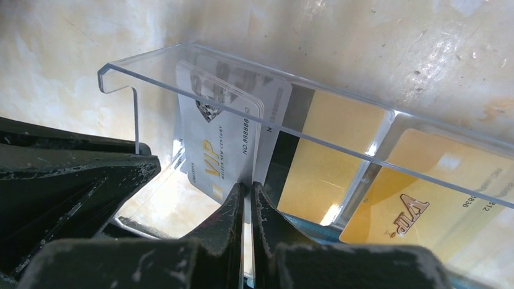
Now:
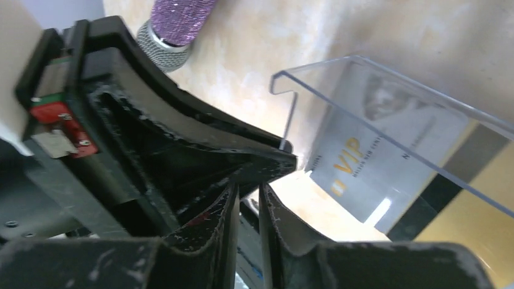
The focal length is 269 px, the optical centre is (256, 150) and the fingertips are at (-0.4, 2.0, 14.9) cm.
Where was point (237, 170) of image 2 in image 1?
[91, 190]
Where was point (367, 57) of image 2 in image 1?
[199, 44]
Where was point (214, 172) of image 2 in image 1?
[59, 202]
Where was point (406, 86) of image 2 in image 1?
[245, 66]
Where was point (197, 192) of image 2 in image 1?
[41, 233]
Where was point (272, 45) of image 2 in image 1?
[101, 43]
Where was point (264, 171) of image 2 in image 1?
[125, 181]
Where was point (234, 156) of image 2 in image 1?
[80, 175]
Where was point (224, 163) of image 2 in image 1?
[69, 187]
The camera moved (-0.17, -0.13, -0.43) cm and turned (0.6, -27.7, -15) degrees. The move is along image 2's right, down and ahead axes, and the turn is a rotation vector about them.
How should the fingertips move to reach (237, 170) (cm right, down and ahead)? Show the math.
Same point in image 1: (91, 190)
Lens distortion: small
Corrected for the turn = (91, 190) rotated by (-0.6, 27.7, 15) degrees = (233, 165)
Parallax in y = 165 - 170 = -5 px, too small to triangulate
Depth by eye: about 14.5 cm
Right of the camera = (x - centre x) * depth / focal length = (237 - 256) * 14.5 / 269 = -1.0 cm
Down from the camera = (y - centre y) * depth / focal length = (170 - 150) * 14.5 / 269 = 1.1 cm
From the fingertips = (right, down, depth) - fingertips = (-1.0, 1.1, 14.5) - (-0.4, 2.0, 14.9) = (-0.6, -0.9, -0.4) cm
Between the fingers? yes
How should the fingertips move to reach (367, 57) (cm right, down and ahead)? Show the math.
Same point in image 1: (199, 44)
Lens distortion: small
Corrected for the turn = (199, 44) rotated by (-0.6, 27.7, 15) degrees = (361, 49)
Parallax in y = 49 - 57 = -8 px, too small to triangulate
Depth by eye: about 14.6 cm
Right of the camera = (x - centre x) * depth / focal length = (367 - 256) * 14.6 / 269 = 6.0 cm
Down from the camera = (y - centre y) * depth / focal length = (57 - 150) * 14.6 / 269 = -5.0 cm
From the fingertips = (right, down, depth) - fingertips = (6.0, -5.0, 14.6) - (-0.4, 2.0, 14.9) = (6.4, -7.0, -0.3) cm
Between the fingers? no
